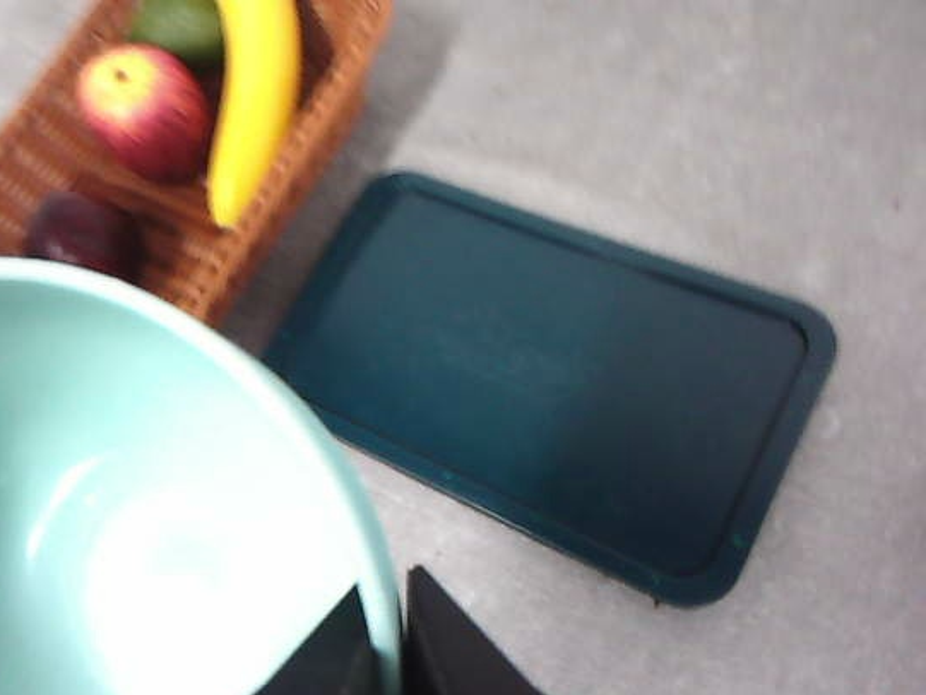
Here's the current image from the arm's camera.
What's the biggest dimension of the tray at pixel (567, 379)? Answer in inches. Roughly is fine. Format: JSON

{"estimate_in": 11}

With the gripper opened to 5.1 inches, will the tray at pixel (567, 379) fit between the fingers? Format: JSON

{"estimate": false}

Find the distance between the wicker basket at pixel (4, 172) and the tray at pixel (567, 379). Answer in inches. Roughly is fine. Format: JSON

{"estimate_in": 14}

Work out which of the mint-green bowl at pixel (72, 548) and the banana at pixel (255, 95) is closer to the camera. Format: JSON

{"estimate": "mint-green bowl"}

the depth at the red apple at pixel (142, 112)? Answer in inches. Roughly is fine. Format: JSON

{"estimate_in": 17}

